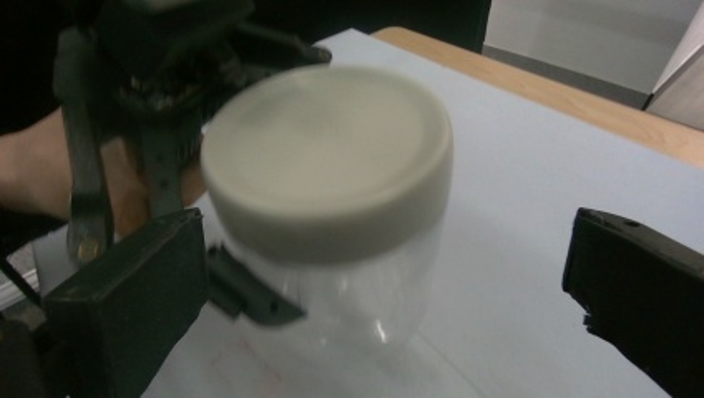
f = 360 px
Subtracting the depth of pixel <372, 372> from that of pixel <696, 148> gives 143 mm.
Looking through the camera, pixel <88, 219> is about 107 mm away.
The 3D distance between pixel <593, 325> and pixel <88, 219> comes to 137 mm.
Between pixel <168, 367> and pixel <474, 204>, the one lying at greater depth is pixel <474, 204>.
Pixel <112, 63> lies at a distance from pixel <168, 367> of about 196 mm.
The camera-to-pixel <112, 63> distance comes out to 124 mm.
